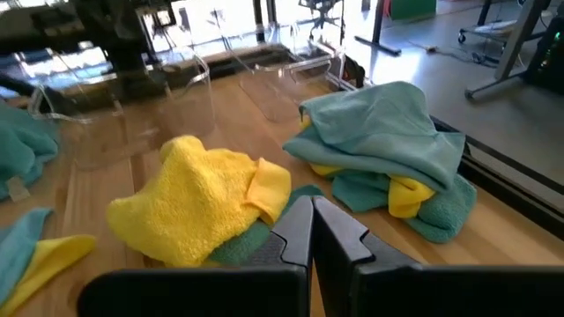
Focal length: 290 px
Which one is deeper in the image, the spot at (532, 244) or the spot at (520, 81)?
The spot at (520, 81).
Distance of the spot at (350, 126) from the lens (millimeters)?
Around 395 mm.
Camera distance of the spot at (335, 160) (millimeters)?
Around 368 mm.
